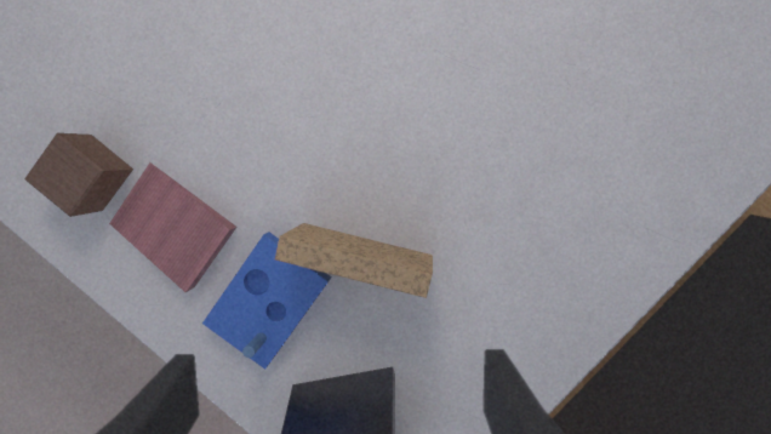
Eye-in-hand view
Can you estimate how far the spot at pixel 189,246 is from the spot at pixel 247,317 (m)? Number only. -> 0.064
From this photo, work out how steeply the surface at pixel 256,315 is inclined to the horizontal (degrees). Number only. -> 0
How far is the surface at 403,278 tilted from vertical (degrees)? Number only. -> 90
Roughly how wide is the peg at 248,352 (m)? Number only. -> 0.008
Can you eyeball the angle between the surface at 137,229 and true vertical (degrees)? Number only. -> 79
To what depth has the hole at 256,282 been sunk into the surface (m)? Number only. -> 0.008
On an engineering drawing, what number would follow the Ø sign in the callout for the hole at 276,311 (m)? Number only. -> 0.014
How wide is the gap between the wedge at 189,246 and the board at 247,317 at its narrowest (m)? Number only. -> 0.021
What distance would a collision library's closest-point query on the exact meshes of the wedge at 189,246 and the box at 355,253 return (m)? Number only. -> 0.046
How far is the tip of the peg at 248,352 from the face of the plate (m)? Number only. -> 0.027
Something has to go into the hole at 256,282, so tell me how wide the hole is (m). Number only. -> 0.018
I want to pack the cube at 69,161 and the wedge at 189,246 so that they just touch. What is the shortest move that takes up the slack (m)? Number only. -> 0.006
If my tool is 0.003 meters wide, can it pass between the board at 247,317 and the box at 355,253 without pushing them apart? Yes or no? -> Yes
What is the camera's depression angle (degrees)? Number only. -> 82
